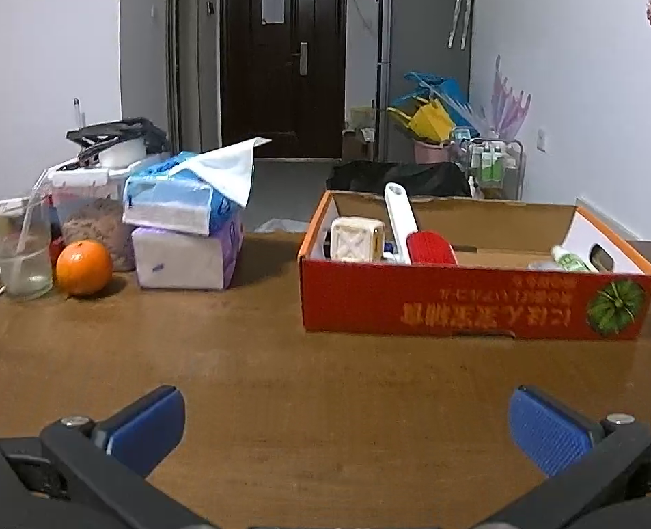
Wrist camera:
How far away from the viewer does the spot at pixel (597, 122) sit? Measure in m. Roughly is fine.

1.38

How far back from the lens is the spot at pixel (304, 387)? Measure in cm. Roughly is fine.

38

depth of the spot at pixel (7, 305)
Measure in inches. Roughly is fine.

19

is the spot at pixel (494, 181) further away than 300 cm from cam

no

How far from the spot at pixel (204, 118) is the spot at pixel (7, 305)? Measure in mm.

3940

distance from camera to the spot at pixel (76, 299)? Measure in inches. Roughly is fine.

20

